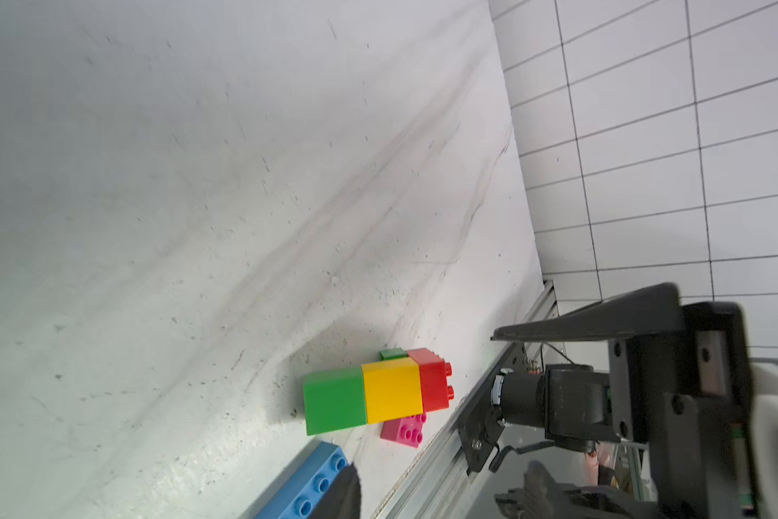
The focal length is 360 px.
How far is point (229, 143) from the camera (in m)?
0.228
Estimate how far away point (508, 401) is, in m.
0.457
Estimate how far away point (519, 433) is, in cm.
54.0
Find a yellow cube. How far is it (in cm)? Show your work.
Position in the image: (394, 375)
Opposite edges: (364, 393), (419, 387)
Apparent span = sqrt((419 - 364)**2 + (393 - 387)**2) = 55 px
Real span ~ 3.7 cm
Depth = focal length * real span / apparent span = 360 * 3.7 / 55 = 24.2 cm
